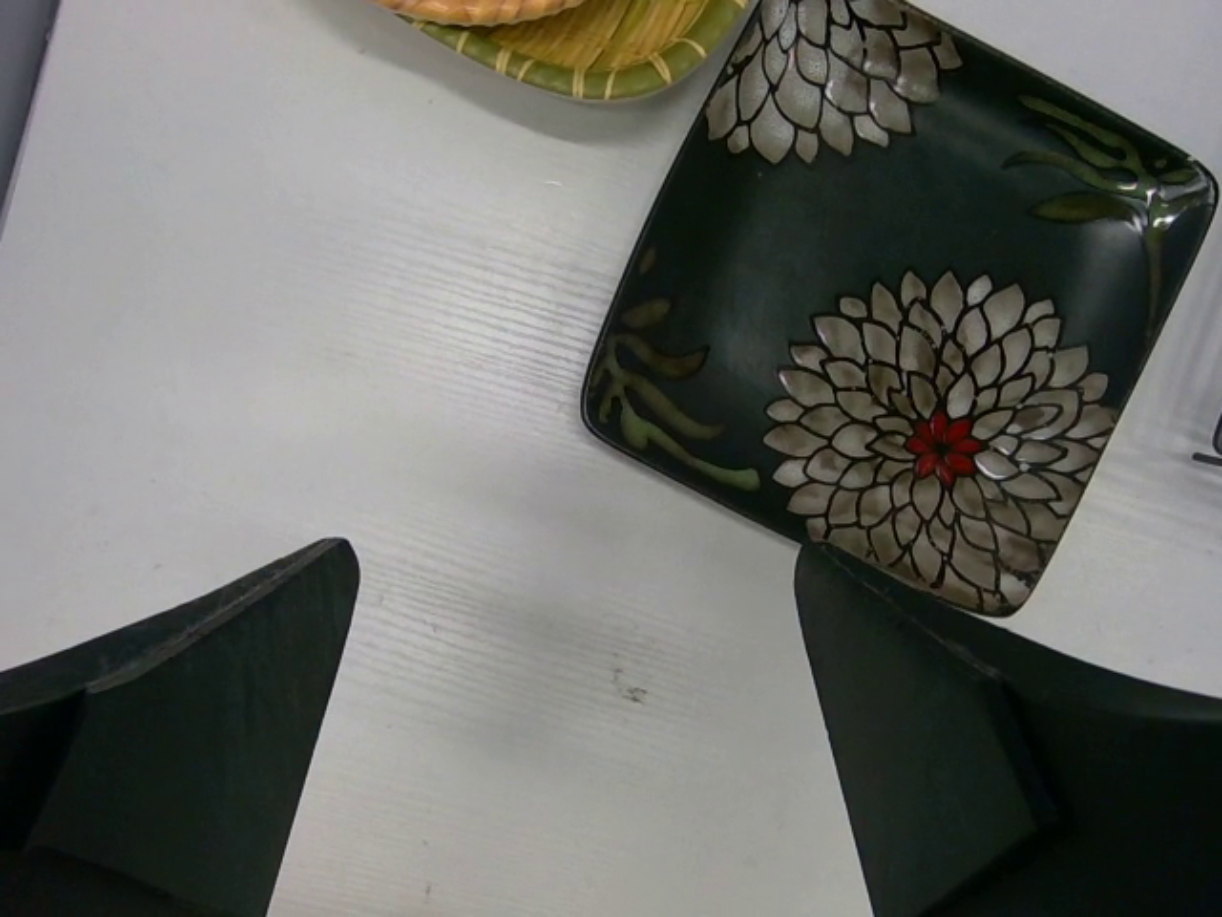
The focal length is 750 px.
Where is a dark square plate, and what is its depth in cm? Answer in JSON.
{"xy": [909, 266], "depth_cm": 29.1}
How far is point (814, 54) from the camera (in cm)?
27.7
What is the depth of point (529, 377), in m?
0.294
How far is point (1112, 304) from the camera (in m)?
0.286
